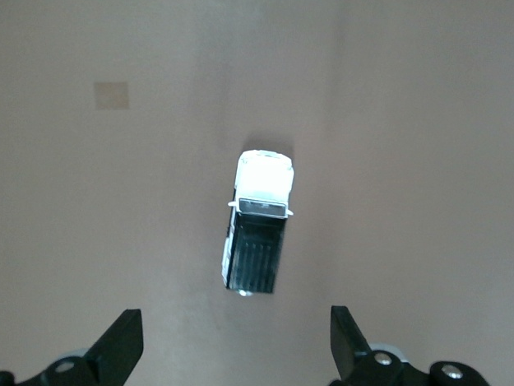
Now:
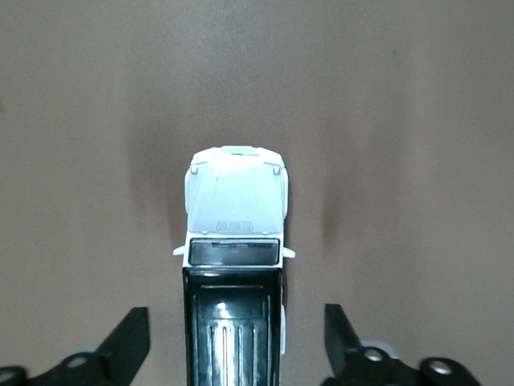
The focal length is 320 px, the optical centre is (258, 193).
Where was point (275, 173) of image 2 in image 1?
[288, 169]
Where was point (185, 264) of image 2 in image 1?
[236, 209]
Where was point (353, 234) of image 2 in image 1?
[323, 210]
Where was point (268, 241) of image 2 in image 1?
[280, 205]
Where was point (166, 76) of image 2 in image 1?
[231, 104]
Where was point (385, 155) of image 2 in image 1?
[347, 167]
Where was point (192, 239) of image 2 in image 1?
[239, 198]
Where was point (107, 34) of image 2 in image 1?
[200, 75]
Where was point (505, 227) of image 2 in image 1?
[406, 216]
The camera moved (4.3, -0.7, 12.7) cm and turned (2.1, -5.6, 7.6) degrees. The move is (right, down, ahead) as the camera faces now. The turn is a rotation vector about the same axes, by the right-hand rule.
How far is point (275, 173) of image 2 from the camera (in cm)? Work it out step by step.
In image 1: (288, 169)
Lens distortion: small
Without the rotation = (288, 169) rotated by (-2.1, 5.6, -7.6) degrees = (317, 175)
Parallax in x = 317 − 275 = 42 px
Pixels from centre = 317 − 258 = 59 px
Depth = (focal length × move right − pixels from centre × move ahead) / parallax = (320 × 4.3 − 59 × 12.7) / 42 = (1376 − 749.3) / 42 = 626.7 / 42 = 14.9 cm
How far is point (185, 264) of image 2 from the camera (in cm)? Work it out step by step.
In image 1: (236, 209)
Lens distortion: small
Without the rotation = (236, 209) rotated by (-2.1, 5.6, -7.6) degrees = (270, 221)
Parallax in x = 270 − 185 = 85 px
Pixels from centre = 270 − 258 = 12 px
Depth = (focal length × move right − pixels from centre × move ahead) / parallax = (320 × 4.3 − 12 × 12.7) / 85 = (1376 − 152.4) / 85 = 1223.6 / 85 = 14.4 cm
